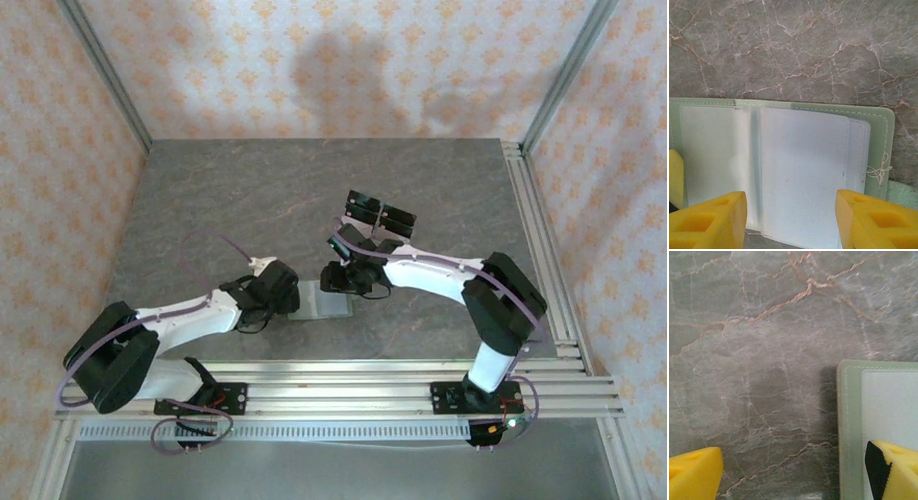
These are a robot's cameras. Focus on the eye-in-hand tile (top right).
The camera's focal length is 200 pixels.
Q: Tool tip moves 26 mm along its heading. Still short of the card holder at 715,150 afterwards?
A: Yes
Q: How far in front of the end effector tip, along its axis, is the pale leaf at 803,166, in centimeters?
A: Around 3.8 cm
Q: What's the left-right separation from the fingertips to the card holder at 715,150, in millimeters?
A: 58 mm to the left
